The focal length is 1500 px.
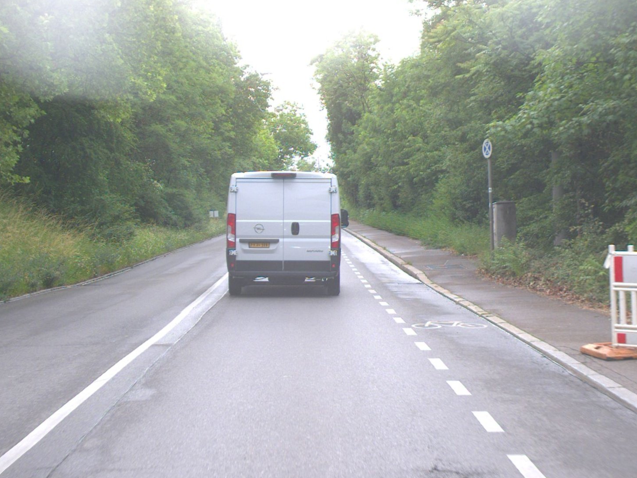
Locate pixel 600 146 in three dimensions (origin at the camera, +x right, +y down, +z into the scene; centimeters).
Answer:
(523, -171, 2786)

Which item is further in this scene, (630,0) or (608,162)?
(608,162)

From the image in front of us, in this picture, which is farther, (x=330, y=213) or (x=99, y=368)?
(x=330, y=213)

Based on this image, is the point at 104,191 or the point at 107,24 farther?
the point at 104,191

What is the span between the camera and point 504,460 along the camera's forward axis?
9214 millimetres

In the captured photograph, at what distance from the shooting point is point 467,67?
39600 mm

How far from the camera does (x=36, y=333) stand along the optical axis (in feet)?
61.9

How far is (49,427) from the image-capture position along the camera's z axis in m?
10.5

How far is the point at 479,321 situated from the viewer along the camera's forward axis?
1990 cm

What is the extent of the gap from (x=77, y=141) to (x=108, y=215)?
2.48m

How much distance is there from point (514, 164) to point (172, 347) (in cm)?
2281

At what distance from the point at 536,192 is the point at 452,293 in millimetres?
8632

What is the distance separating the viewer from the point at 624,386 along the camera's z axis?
40.9 ft

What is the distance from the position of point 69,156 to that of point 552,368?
124 ft

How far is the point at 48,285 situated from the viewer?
97.2 ft

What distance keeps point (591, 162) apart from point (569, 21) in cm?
488

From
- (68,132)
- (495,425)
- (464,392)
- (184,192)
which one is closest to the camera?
(495,425)

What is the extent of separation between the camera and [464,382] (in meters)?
13.1

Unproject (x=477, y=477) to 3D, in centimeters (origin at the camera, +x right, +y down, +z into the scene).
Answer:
(91, 135, 857)

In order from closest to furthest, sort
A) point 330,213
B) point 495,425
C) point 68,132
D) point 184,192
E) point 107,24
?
point 495,425
point 330,213
point 107,24
point 68,132
point 184,192

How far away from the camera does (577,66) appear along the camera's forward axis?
1013 inches

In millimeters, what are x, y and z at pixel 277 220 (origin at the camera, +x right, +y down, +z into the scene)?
(-714, -319, 25799)

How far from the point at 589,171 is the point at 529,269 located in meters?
2.28
